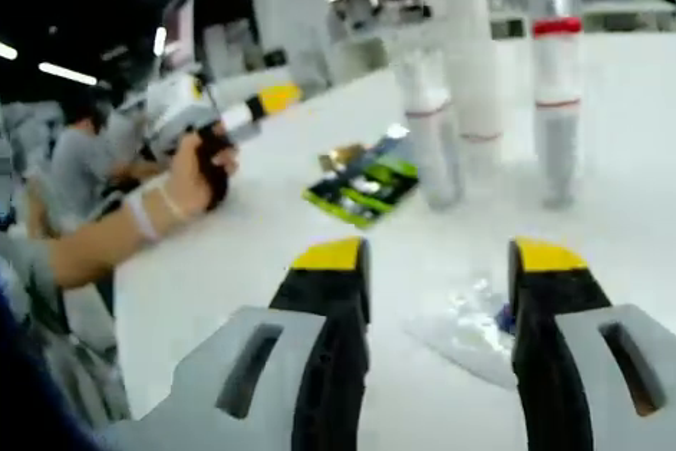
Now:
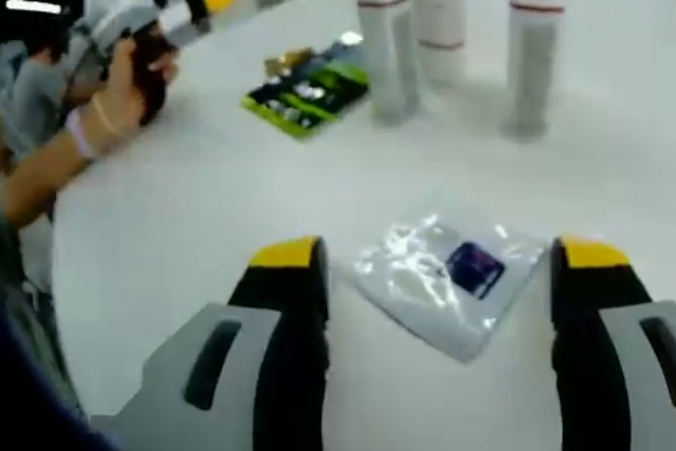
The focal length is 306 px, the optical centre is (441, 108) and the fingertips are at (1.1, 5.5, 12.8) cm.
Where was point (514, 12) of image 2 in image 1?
[538, 109]
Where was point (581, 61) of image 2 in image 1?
[607, 128]
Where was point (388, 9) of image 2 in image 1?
[433, 116]
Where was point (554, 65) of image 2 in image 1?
[577, 149]
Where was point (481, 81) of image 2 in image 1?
[519, 163]
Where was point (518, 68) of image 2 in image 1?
[547, 157]
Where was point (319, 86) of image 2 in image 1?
[374, 181]
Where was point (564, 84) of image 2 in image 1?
[593, 155]
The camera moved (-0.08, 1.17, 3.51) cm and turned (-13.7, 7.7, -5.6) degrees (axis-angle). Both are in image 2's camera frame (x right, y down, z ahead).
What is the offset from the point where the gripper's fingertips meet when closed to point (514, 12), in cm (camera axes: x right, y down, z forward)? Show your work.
Same point in image 1: (538, 109)
Lens distortion: too large to triangulate
Depth by eye ≈ 15.5 cm
Right of the camera ≈ 3.9 cm
Down from the camera ≈ -5.2 cm
From the fingertips = (right, down, depth) − fingertips = (3.9, -5.2, 15.5) − (1.1, 5.5, 12.8) = (2.8, -10.7, 2.7) cm
Would closing now pinch that exact spot? no
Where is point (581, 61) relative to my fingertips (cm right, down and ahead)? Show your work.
Same point in image 1: (607, 128)
Lens distortion: too large to triangulate
Depth by eye ≈ 28.7 cm
Right of the camera ≈ 14.4 cm
Down from the camera ≈ -4.9 cm
From the fingertips = (right, down, depth) − fingertips = (14.4, -4.9, 28.7) − (1.1, 5.5, 12.8) = (13.3, -10.4, 15.9) cm
Would closing now pinch that exact spot? no
